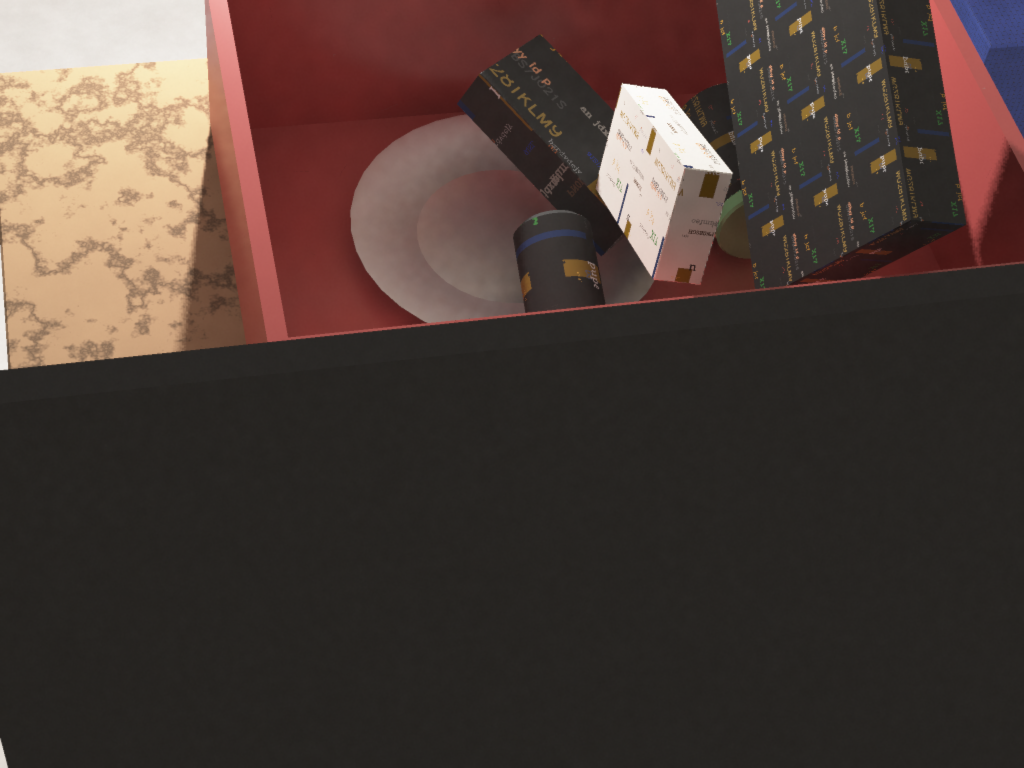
The camera depth at the box @ [662, 184] is 4 feet.
The distance between the camera and the surface at [841, 204] comes out to 4 feet.
The surface at [519, 621] sits 4 feet from the camera.
